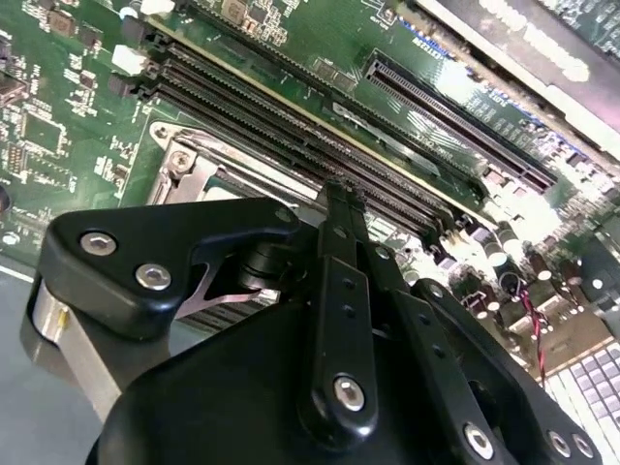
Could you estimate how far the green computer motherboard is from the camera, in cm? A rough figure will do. Somewhere near 17 centimeters.
